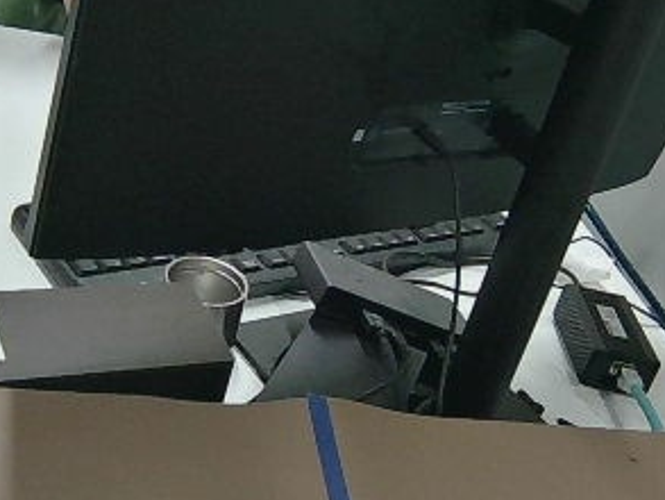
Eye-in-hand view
Pixel (323, 160) is how far from the camera? I need it in millimeters. Digits only.

584

What's the distance to pixel (98, 371) from the camera position? I need it in millimeters. Digits only.

570

Along the viewing direction, how far away is pixel (416, 89)? I need it in millimeters. Digits only.

588

Give me the depth of pixel (464, 339). I need it in millimeters. Digits only.

644

